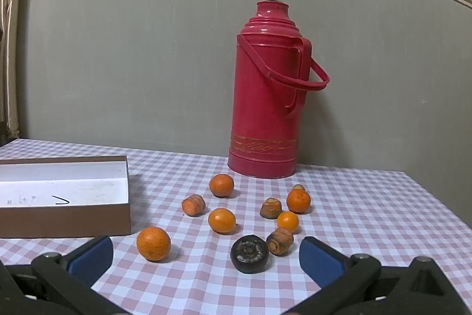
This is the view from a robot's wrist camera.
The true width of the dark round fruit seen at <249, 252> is 1.6 inches.
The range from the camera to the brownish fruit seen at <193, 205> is 16.3 inches.
